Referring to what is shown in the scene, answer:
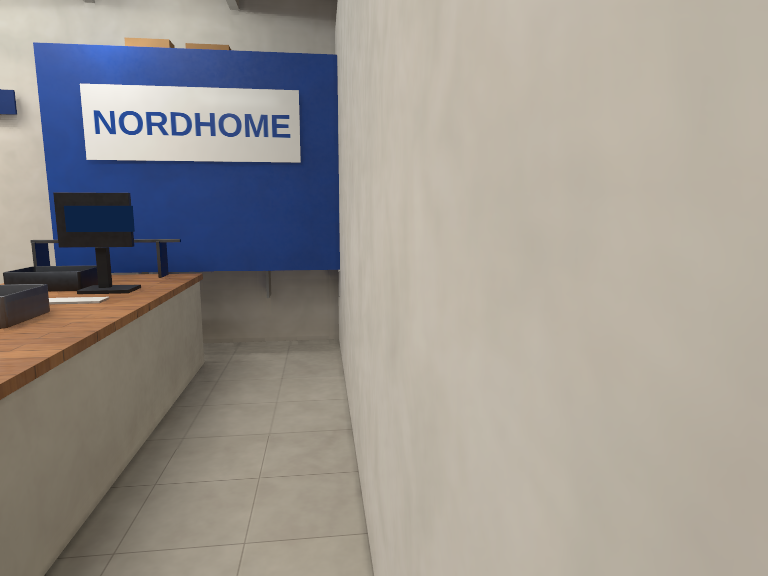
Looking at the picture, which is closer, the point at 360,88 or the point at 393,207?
the point at 393,207

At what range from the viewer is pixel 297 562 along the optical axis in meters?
2.281

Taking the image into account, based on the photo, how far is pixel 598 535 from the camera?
15.07 inches

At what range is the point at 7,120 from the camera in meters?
5.366

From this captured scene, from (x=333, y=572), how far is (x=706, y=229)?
2.379 meters

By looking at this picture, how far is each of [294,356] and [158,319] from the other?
75.01 inches

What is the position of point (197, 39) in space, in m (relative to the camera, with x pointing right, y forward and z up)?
(-2.060, 5.479, 2.745)

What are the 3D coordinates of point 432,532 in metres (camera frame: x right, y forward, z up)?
(0.096, 0.979, -0.483)

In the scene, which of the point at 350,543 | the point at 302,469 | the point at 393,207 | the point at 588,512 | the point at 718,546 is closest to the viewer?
the point at 718,546

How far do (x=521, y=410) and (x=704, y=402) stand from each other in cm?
26.4

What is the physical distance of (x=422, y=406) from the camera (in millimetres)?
1054

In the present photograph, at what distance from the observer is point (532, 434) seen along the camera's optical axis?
0.501 metres

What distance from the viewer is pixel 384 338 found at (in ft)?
5.499

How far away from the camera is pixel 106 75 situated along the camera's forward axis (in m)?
4.865

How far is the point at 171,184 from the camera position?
5096mm

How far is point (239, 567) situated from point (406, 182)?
6.500ft

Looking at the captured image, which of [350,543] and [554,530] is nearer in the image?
[554,530]

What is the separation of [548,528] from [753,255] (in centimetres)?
33.4

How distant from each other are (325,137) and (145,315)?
2.684m

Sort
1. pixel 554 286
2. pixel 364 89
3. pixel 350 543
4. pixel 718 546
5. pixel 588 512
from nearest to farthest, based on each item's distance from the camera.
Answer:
1. pixel 718 546
2. pixel 588 512
3. pixel 554 286
4. pixel 364 89
5. pixel 350 543

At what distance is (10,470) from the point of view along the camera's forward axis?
6.479 feet

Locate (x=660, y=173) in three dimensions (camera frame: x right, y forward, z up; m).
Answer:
(0.170, 0.306, 0.071)

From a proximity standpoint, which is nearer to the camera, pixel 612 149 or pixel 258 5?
pixel 612 149
